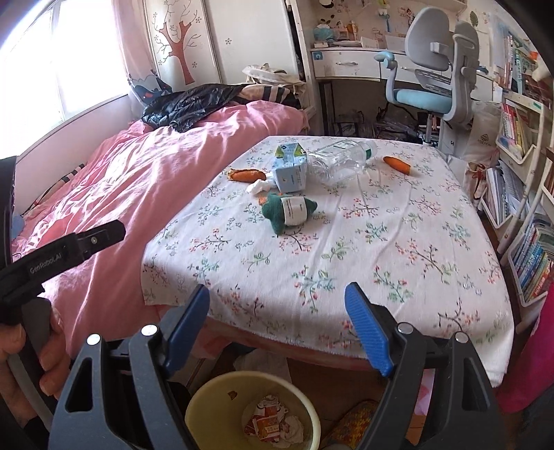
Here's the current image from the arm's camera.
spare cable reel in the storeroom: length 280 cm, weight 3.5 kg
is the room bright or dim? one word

Bright

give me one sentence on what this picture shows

A gripper's dark jaws reach towards a table with a floral cloth and a few scattered items, in a lived-in room.

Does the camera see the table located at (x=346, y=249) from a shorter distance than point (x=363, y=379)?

Yes

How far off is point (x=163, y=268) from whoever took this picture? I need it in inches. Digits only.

10.4

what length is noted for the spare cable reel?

280 cm

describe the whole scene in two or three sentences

A table with a white floral cloth fills the middle, with a blue box, a dark green item with a pale label, some clear plastic and a few orange-brown pieces on it. A pink-covered bed sits by the window on the left, with a desk and a blue-and-grey chair at the back and shelves of books on the right. Dark gripper jaws come in from the bottom, and a bin with wrappers in it is on the floor between them.

